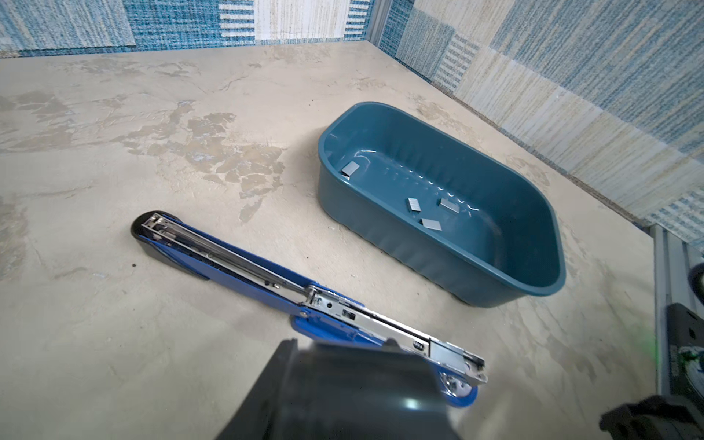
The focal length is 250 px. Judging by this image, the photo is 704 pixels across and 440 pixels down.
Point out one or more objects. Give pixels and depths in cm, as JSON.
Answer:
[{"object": "teal bin", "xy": [380, 235], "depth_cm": 23.5}, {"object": "long blue stapler", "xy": [244, 266], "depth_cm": 18.7}]

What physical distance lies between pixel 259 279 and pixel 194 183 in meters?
0.13

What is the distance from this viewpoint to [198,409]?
0.15m

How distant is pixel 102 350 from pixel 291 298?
0.12m

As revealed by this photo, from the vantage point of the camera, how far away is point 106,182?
22.9 centimetres

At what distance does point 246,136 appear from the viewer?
12.35 inches

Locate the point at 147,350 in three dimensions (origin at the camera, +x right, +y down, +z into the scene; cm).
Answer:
(-12.6, 8.6, 16.3)

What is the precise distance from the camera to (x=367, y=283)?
0.761 feet

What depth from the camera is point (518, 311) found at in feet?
0.84

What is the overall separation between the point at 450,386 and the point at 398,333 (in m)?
0.06

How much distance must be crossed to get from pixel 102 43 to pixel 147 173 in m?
0.29

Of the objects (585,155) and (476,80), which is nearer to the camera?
(585,155)

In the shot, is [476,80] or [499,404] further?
[476,80]

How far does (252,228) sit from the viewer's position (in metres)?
0.24

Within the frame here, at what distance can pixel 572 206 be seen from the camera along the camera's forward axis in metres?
0.41

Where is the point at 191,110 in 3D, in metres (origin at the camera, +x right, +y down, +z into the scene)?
(-0.190, -0.123, 0.319)

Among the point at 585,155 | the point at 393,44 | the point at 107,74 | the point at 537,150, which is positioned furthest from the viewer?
the point at 393,44

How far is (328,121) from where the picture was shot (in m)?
0.38
